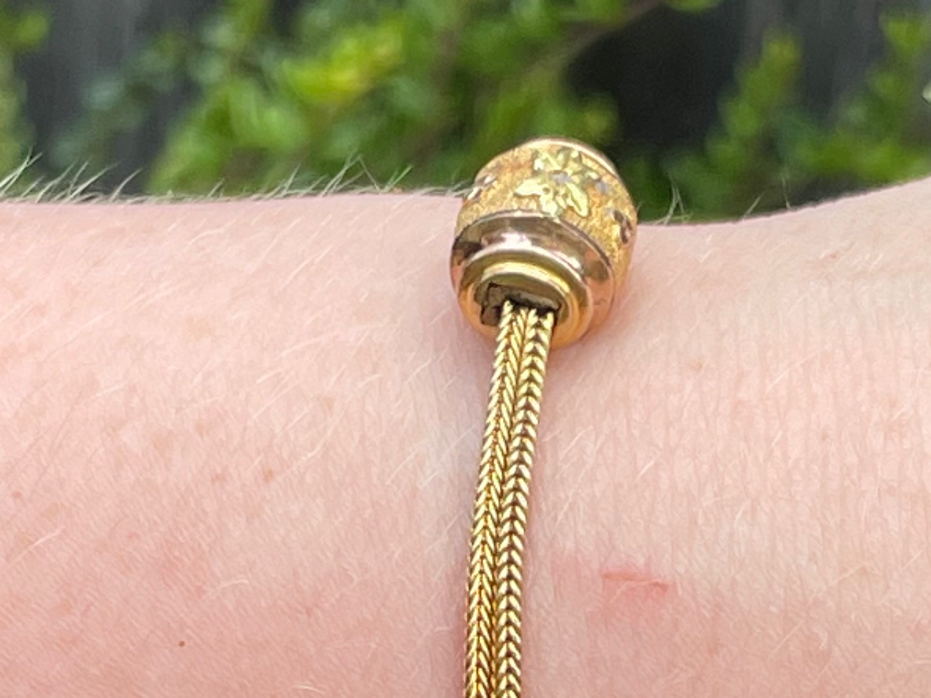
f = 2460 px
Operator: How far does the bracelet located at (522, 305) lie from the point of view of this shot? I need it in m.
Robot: approximately 0.157m
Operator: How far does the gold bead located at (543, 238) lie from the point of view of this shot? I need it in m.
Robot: approximately 0.155m
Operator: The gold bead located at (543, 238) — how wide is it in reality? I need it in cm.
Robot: approximately 1.1cm
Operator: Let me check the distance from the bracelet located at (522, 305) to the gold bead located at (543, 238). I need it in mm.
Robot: approximately 4mm
